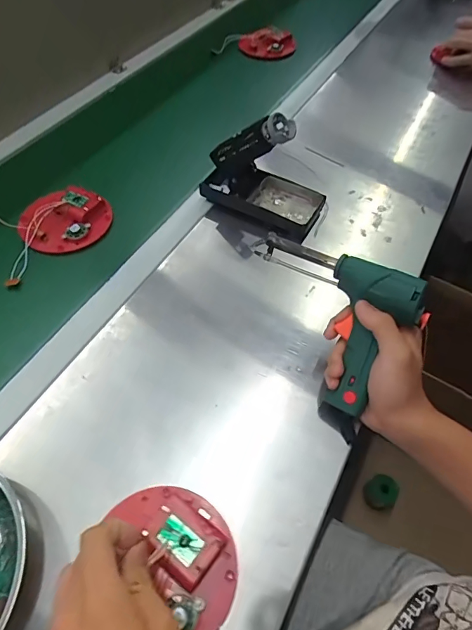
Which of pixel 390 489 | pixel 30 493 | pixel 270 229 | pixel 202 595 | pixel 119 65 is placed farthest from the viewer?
pixel 390 489

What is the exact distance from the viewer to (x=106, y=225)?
58.9 centimetres

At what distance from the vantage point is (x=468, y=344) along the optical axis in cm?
114.7

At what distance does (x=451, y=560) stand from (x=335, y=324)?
0.925 m

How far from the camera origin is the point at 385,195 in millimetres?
633

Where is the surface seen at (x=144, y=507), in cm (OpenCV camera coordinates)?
(-8.0, 16.8, 36.5)

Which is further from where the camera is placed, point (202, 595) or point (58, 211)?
point (58, 211)

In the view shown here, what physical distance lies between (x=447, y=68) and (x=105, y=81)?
2.514 feet

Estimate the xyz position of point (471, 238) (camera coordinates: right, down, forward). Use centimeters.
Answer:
(56.7, -18.3, 100.6)

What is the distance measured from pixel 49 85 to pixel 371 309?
972 mm

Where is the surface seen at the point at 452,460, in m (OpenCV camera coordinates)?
(0.198, 0.132, 0.382)

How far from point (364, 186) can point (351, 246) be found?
0.140m

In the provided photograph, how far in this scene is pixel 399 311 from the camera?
0.391 meters

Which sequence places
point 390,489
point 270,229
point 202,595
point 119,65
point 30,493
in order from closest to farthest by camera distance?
point 202,595, point 30,493, point 270,229, point 119,65, point 390,489

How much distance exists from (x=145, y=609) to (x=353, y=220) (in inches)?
20.51

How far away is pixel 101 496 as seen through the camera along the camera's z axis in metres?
0.383

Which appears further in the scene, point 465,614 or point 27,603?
point 465,614

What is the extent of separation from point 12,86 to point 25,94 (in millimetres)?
30

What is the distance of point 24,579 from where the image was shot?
1.132ft

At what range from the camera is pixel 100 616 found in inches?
9.68

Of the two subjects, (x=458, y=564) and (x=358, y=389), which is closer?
(x=358, y=389)

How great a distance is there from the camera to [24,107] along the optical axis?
102.1 centimetres

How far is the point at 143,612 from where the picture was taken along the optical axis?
0.266 meters
